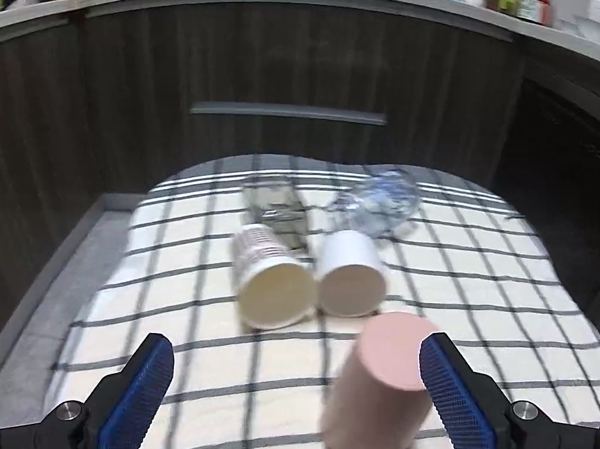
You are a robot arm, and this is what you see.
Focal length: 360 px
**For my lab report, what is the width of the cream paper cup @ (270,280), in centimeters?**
6.3

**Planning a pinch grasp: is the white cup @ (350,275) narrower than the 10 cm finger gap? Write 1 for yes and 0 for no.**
1

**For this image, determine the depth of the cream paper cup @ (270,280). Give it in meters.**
0.302

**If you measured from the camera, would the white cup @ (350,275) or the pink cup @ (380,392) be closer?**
pink cup

